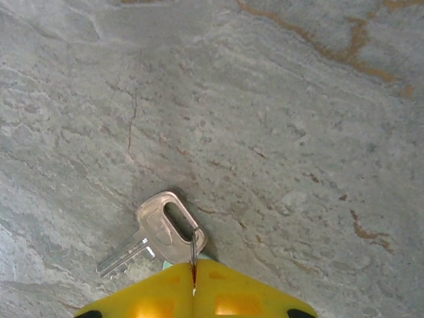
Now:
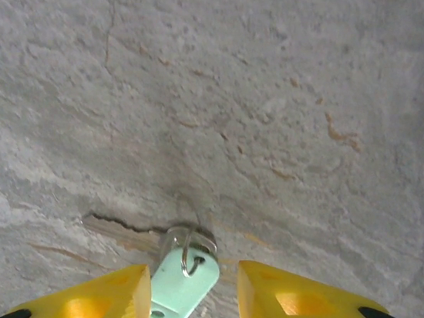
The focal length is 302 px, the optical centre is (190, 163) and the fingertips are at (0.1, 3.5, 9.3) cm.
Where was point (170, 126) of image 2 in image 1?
[189, 210]
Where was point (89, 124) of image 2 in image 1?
[113, 202]
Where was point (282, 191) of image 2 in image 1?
[305, 283]
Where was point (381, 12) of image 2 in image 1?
[410, 113]
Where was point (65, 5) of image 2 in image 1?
[94, 98]
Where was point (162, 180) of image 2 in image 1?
[182, 257]
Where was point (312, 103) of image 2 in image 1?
[335, 199]
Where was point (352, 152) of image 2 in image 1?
[384, 252]
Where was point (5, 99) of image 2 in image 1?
[43, 175]
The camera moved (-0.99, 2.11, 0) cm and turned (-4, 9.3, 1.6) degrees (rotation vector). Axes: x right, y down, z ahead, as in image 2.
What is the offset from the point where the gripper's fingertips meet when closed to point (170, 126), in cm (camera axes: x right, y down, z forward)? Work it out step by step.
Same point in image 1: (189, 210)
Lens distortion: small
Without the rotation = (189, 210) rotated by (4, -9.3, -1.6) degrees = (141, 190)
Shift in y = 190 − 126 = 64 px
Pixels from centre = 190 − 163 = 27 px
Depth = (focal length × move down − pixels from centre × move ahead) / shift = (302 × 2.11 − 27 × 0) / 64 = (637.22 − 0) / 64 = 637.22 / 64 = 10.0 cm
Right of the camera = (x − centre x) × depth / focal length = (170 − 190) × 10.0 / 302 = -0.7 cm
Down from the camera = (y − centre y) × depth / focal length = (126 − 163) × 10.0 / 302 = -1.2 cm
Offset = (right, down, depth) − fingertips = (-0.7, -1.2, 10.0) − (0.1, 3.5, 9.3) = (-0.8, -4.7, 0.7) cm
Between the fingers? no
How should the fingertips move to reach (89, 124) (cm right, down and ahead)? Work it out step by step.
Same point in image 1: (113, 202)
Lens distortion: small
Without the rotation = (113, 202) rotated by (4, -9.3, -1.6) degrees = (60, 185)
Shift in y = 185 − 124 = 61 px
Pixels from centre = 185 − 163 = 22 px
Depth = (focal length × move down − pixels from centre × move ahead) / shift = (302 × 2.11 − 22 × 0) / 61 = (637.22 − 0) / 61 = 637.22 / 61 = 10.4 cm
Right of the camera = (x − centre x) × depth / focal length = (89 − 190) × 10.4 / 302 = -3.5 cm
Down from the camera = (y − centre y) × depth / focal length = (124 − 163) × 10.4 / 302 = -1.3 cm
Offset = (right, down, depth) − fingertips = (-3.5, -1.3, 10.4) − (0.1, 3.5, 9.3) = (-3.6, -4.8, 1.1) cm
Between the fingers? no
